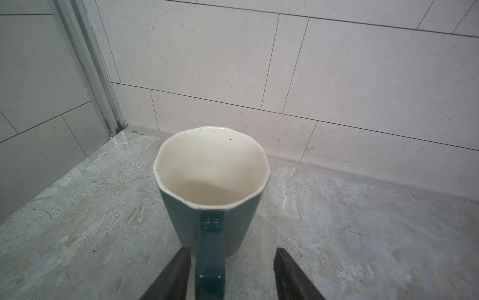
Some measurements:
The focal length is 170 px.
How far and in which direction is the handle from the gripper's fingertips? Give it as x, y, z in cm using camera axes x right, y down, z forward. (-1.0, -0.4, -0.8)
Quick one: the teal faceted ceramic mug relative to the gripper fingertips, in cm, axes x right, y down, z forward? (-2.0, -3.9, 8.4)
